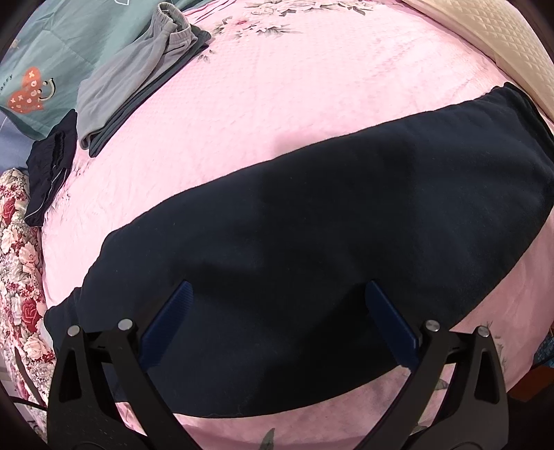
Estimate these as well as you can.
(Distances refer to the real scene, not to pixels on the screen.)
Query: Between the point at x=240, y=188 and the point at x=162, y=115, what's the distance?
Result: ~0.169 m
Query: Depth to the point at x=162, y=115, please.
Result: ~0.208 m
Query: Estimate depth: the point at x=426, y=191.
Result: ~0.115 m
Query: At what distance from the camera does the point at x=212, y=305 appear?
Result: ~0.126 m
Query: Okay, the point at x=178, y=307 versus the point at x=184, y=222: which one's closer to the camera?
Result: The point at x=178, y=307
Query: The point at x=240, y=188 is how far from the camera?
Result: ~0.142 m
